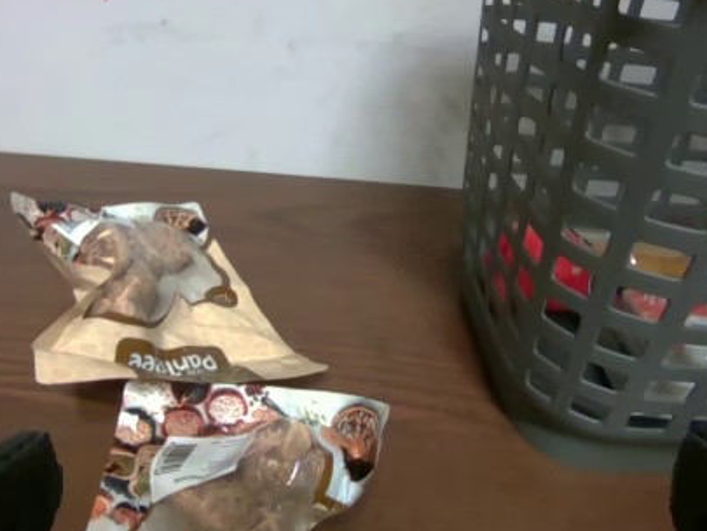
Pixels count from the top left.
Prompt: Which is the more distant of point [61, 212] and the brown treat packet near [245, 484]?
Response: Point [61, 212].

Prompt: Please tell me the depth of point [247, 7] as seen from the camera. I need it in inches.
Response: 20.9 in.

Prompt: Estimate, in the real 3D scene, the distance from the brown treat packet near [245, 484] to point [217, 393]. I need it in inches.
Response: 2.6 in.

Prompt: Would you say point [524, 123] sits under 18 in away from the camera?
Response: Yes.

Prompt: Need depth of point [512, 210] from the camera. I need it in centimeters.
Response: 31.6 cm.

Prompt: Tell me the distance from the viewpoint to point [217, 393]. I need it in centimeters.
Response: 29.3 cm.

